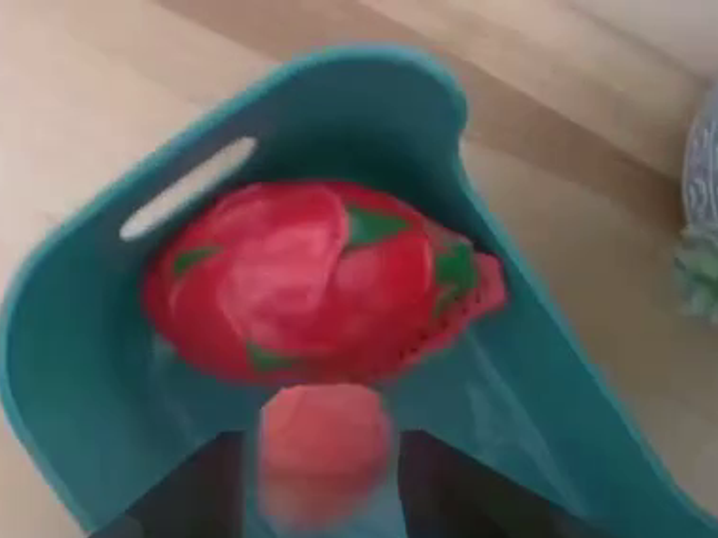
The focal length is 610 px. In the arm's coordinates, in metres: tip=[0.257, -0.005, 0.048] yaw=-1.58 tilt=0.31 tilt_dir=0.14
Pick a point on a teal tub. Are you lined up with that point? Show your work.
Teal tub: pixel (78, 381)
Where the gripper would land: (330, 448)
Error right in the image ≈ -0.054 m
Error up in the image ≈ 0.009 m
Image right, in the arm's axes = (cos(yaw), sin(yaw)) = (cos(-1.58), sin(-1.58)) = (-0.009, -1.000)
Image up, in the arm's axes = (-sin(yaw), cos(yaw)) = (1.000, -0.009)
Move = error right × image right + error up × image up = -0.054 × (-0.009, -1.000) + 0.009 × (1.000, -0.009) = (0.009, 0.054) m
Goal = tip + move = (0.257, -0.005) + (0.009, 0.054) = (0.266, 0.049) m
Length of the move = √(0.009² + 0.054²) = 0.055 m
Lined up (within 0.02 m)? 0.055 ≥ 0.02, so no
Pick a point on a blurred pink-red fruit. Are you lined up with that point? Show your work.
Blurred pink-red fruit: pixel (324, 446)
Where the gripper would land: (330, 448)
Error right in the image ≈ -0.002 m
Error up in the image ≈ 0.002 m
Image right, in the arm's axes = (cos(yaw), sin(yaw)) = (cos(-1.58), sin(-1.58)) = (-0.009, -1.000)
Image up, in the arm's axes = (-sin(yaw), cos(yaw)) = (1.000, -0.009)
Move = error right × image right + error up × image up = -0.002 × (-0.009, -1.000) + 0.002 × (1.000, -0.009) = (0.002, 0.002) m
Goal = tip + move = (0.257, -0.005) + (0.002, 0.002) = (0.259, -0.003) m
Length of the move = √(0.002² + 0.002²) = 0.003 m
Lined up (within 0.02 m)? 0.003 < 0.02, so yes
